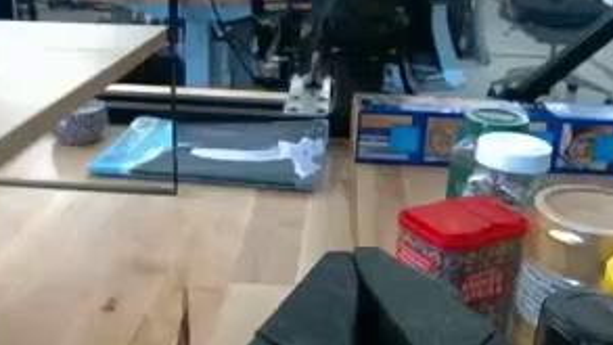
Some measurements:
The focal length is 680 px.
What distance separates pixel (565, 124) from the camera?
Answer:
Depth: 67.3 cm.
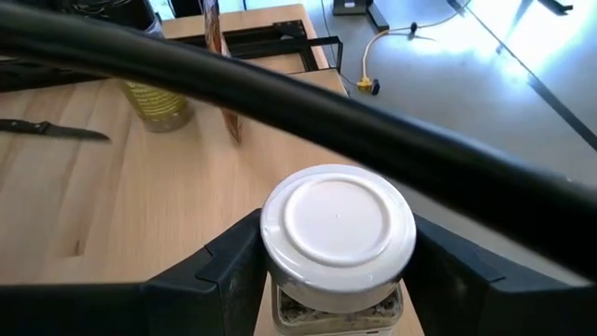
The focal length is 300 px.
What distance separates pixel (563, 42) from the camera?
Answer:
Depth: 198.6 cm.
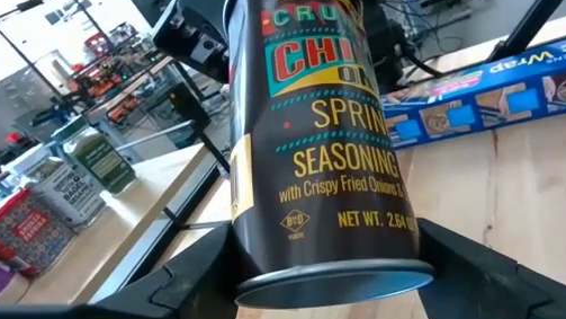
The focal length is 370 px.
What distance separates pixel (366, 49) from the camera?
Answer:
Depth: 11.6 cm.
